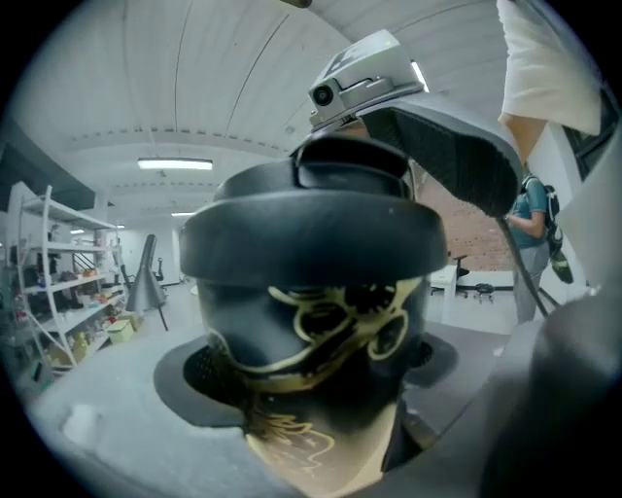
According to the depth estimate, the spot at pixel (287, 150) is 223 centimetres from the camera.
